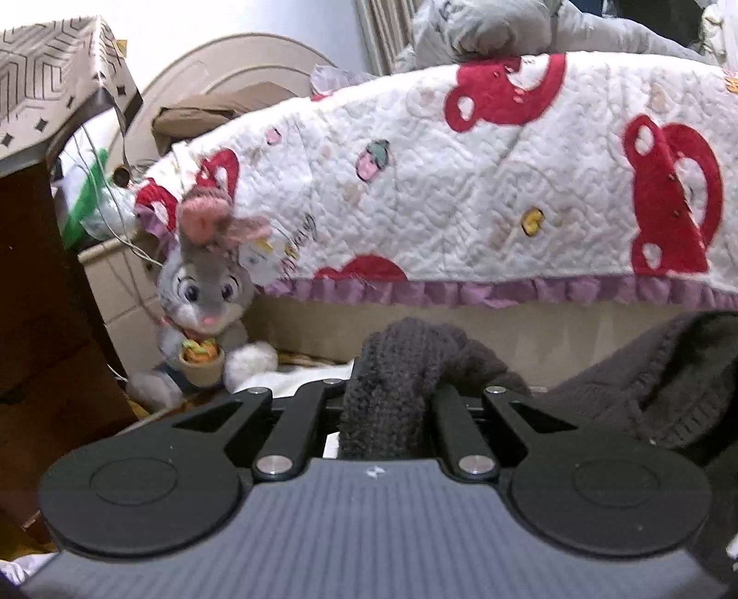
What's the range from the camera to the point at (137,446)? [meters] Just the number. 0.055
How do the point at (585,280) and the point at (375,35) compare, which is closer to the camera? point at (585,280)
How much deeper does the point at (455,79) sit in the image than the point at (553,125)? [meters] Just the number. 0.065
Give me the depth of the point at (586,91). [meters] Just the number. 0.381
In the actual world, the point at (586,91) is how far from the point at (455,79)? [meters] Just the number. 0.214
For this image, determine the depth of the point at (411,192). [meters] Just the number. 0.538
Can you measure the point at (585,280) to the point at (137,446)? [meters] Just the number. 0.545
